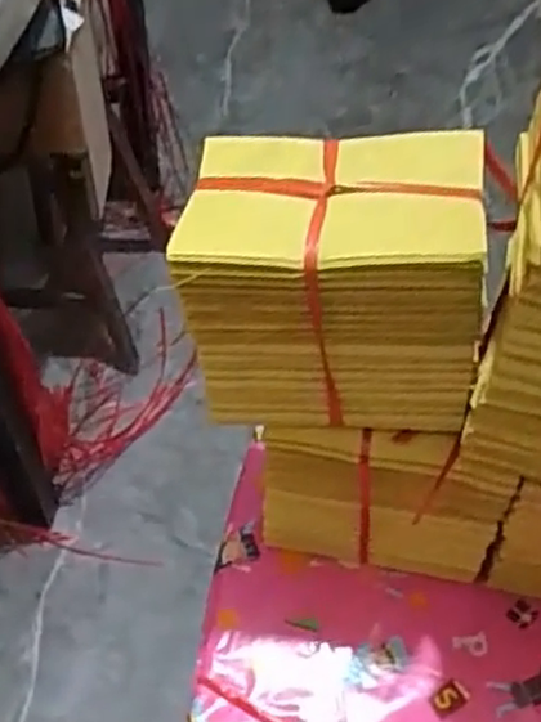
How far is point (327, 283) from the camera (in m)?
0.482
